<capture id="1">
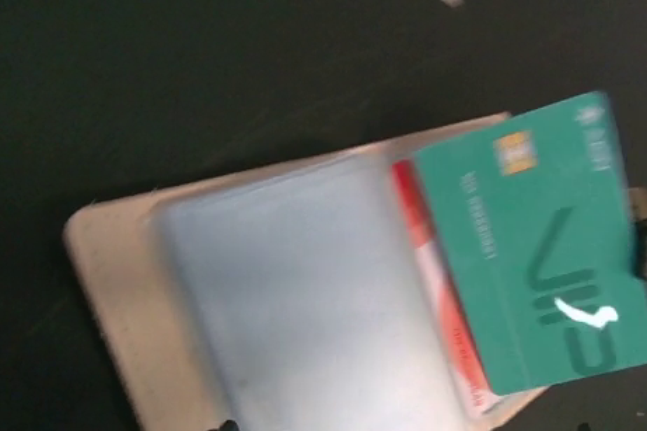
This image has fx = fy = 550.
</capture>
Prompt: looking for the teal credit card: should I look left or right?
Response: right

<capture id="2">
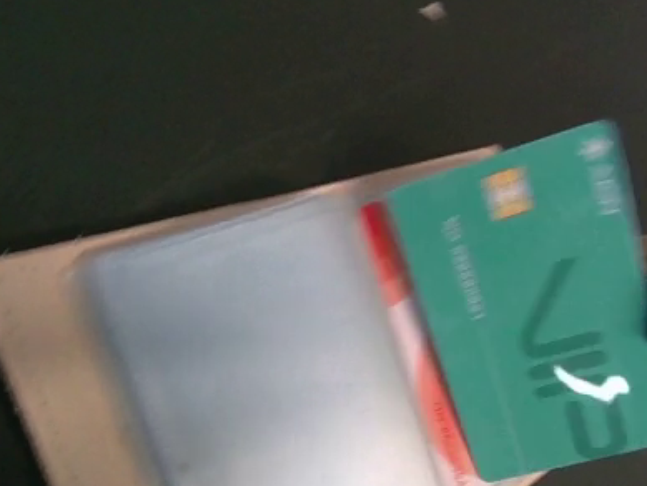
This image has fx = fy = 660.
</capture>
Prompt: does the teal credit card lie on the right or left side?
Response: right

